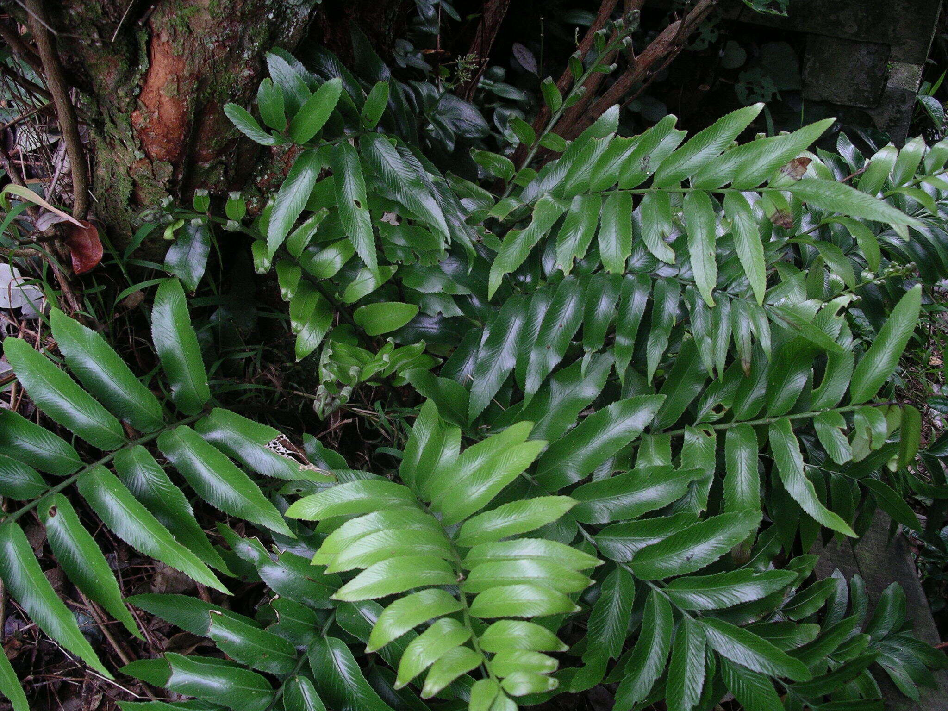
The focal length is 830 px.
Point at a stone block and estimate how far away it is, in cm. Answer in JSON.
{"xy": [845, 71], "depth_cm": 175.3}
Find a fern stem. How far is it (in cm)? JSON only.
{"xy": [785, 417], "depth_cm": 90.7}
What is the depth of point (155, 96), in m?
0.862
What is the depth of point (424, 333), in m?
1.036
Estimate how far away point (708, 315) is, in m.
0.887
